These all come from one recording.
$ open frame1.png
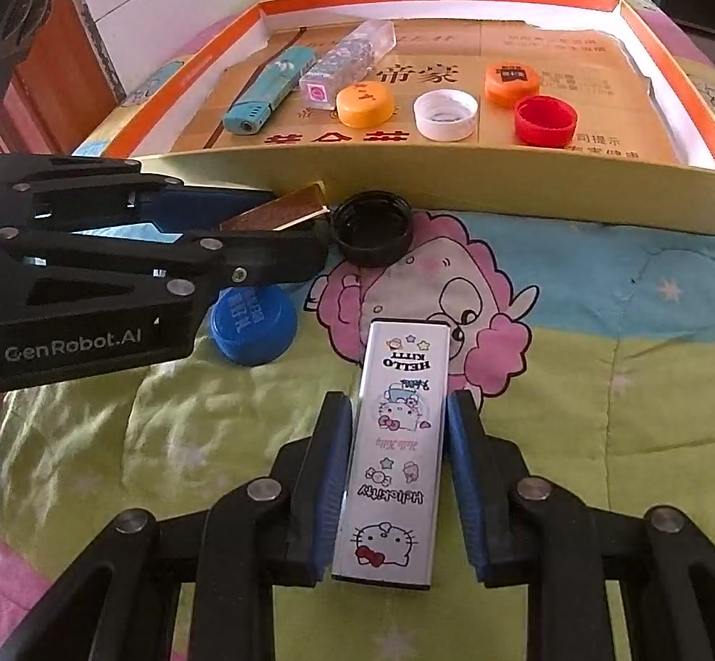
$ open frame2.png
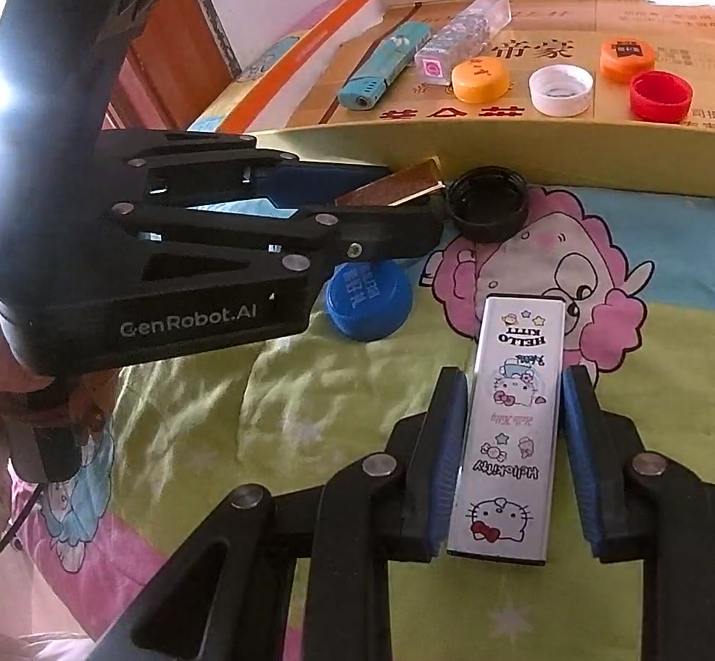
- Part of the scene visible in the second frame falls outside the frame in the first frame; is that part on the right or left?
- Left
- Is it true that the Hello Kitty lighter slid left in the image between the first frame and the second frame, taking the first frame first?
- No
